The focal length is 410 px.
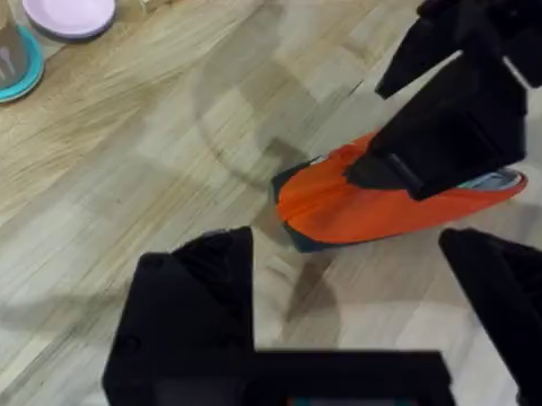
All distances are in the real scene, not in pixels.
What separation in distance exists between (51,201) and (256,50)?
251 mm

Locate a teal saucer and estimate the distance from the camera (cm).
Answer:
[34, 68], 34.5 cm

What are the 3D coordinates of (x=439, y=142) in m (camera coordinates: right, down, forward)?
(0.078, -0.028, 0.194)

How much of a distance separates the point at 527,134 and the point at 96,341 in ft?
1.703

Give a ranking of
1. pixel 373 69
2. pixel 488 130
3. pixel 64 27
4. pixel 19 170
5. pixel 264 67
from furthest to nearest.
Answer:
pixel 373 69 → pixel 264 67 → pixel 64 27 → pixel 19 170 → pixel 488 130

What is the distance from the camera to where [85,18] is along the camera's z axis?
37.6 centimetres

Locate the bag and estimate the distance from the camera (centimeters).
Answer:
(349, 209), 32.5 centimeters

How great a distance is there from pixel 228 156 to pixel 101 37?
6.54 inches

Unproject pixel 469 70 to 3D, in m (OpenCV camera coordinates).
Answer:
(0.090, -0.060, 0.191)

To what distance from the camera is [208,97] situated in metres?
0.400

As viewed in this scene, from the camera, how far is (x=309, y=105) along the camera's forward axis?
43.1 centimetres

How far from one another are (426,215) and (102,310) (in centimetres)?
26.9

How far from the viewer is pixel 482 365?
1.301ft

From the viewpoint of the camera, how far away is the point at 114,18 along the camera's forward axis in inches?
15.62

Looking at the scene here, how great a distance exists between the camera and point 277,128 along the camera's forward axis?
41.2cm

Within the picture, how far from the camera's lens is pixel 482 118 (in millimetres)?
181

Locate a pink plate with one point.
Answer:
[71,14]

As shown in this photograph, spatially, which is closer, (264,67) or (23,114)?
(23,114)

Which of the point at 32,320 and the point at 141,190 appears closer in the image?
the point at 32,320

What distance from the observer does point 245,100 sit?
41.1 cm
